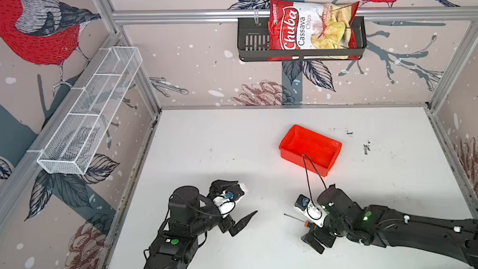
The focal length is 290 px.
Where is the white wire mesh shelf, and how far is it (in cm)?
(99, 98), 82.9 cm
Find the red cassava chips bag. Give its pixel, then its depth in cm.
(294, 24), 89.0 cm
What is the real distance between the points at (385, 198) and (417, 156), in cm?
23.2
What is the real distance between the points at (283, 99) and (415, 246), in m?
0.82
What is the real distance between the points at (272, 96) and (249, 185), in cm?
42.7
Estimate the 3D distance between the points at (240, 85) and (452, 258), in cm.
93.5
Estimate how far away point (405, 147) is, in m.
1.10
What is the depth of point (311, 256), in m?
0.85
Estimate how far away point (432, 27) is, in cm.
101.4
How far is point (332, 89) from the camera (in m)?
1.23
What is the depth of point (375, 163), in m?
1.06
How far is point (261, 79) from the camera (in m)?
1.19
